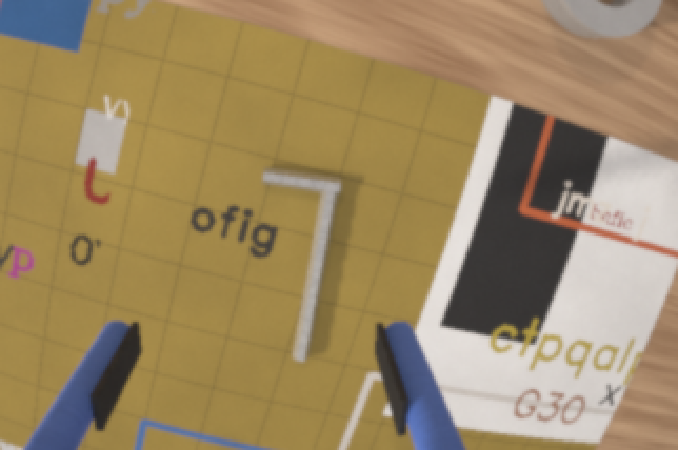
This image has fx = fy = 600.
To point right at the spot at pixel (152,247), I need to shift 2 inches left and 0 inches up.
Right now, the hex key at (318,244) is 3 inches from the gripper tips.
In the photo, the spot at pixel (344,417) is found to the right of the gripper.
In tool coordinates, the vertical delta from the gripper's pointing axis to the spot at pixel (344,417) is 3 inches down.
